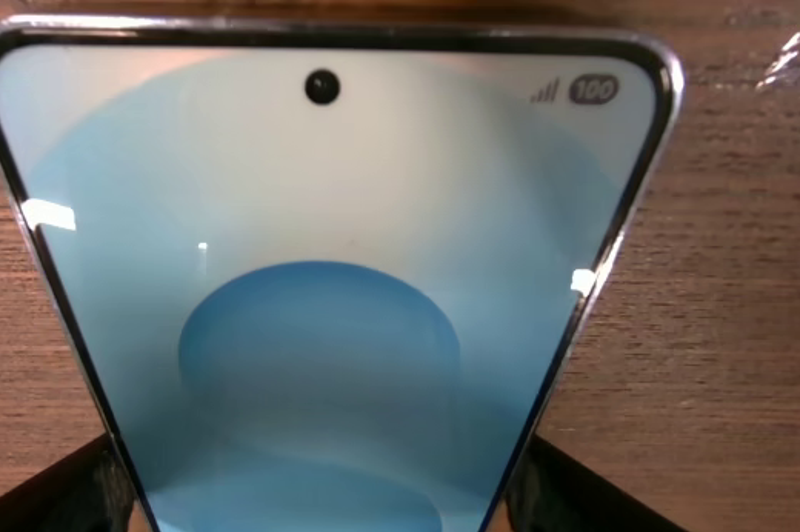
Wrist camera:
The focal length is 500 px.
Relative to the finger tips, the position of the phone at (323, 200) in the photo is higher.
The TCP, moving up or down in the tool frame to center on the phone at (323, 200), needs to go 5.5cm up.
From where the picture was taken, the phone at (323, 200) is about 5.9cm away.
